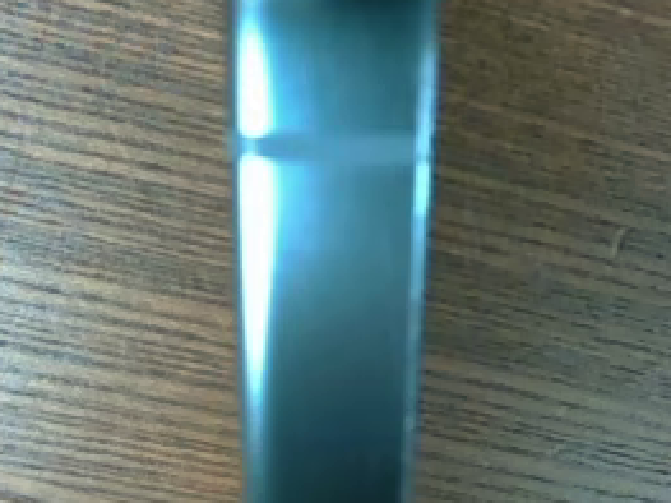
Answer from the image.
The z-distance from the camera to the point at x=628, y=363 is 11.4 centimeters.
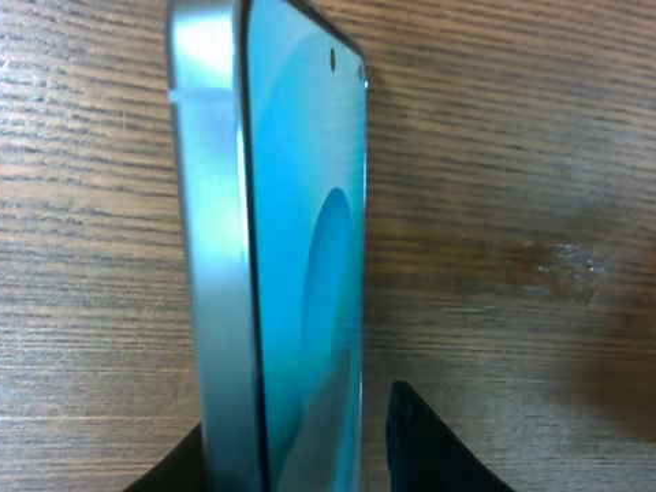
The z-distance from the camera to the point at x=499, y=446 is 14.3 centimeters.
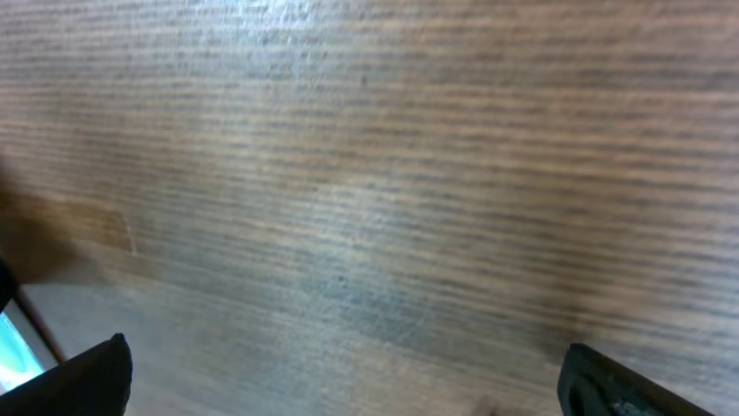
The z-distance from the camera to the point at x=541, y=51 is 7.5 centimeters.
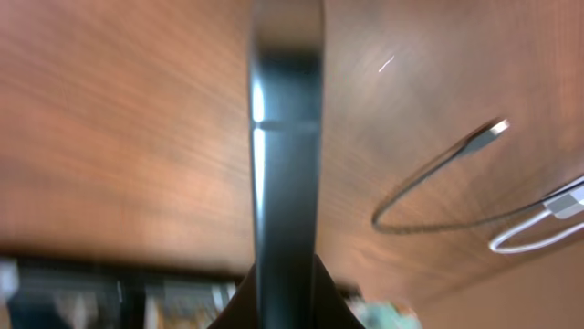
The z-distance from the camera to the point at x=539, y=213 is 44.0 centimeters.
